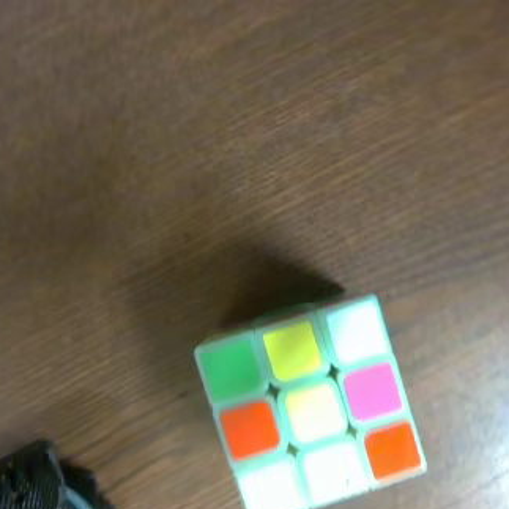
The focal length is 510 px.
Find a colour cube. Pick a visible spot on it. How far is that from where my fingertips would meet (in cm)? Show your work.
Where the fingertips would meet: at (307, 469), depth ≈ 9.5 cm
Colour cube: at (301, 377), depth ≈ 15.0 cm
Forward = object depth − fingertip depth = 15.0 − 9.5 = 5.5 cm
Right of the fingertips ≈ -0.2 cm
Down from the fingertips ≈ -0.7 cm
Straight-line distance = √(forward² + right² + down²) = √(5.5² + (-0.2)² + (-0.7)²) = 5.5 cm
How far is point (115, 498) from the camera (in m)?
0.202
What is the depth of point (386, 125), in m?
0.209
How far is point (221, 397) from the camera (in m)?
0.148
